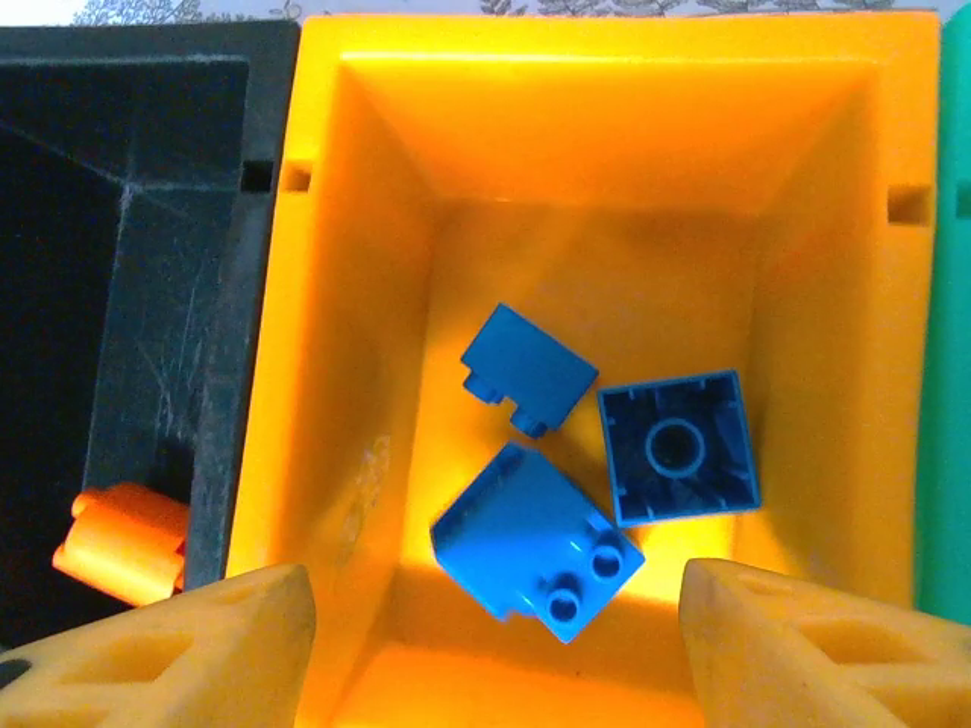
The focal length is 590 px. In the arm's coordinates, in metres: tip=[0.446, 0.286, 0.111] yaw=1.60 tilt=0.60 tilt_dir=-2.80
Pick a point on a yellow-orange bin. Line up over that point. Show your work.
Yellow-orange bin: pixel (364, 228)
Where the gripper would land: (539, 533)
Gap right in the image ~ -0.036 m
Gap up in the image ~ 0.073 m
Image right, in the arm's axes = (cos(yaw), sin(yaw)) = (cos(1.60), sin(1.60)) = (-0.029, 1.000)
Image up, in the arm's axes = (-sin(yaw), cos(yaw)) = (-1.000, -0.029)
Move = gap right * image right + gap up * image up = -0.036 * (-0.029, 1.000) + 0.073 * (-1.000, -0.029) = (-0.072, -0.038) m
Goal = tip + move = (0.446, 0.286) + (-0.072, -0.038) = (0.374, 0.248) m
Distance to move = sqrt((-0.072)**2 + (-0.038)**2) = 0.081 m
Already lined up (within 0.02 m)? 0.081 >= 0.02, so no
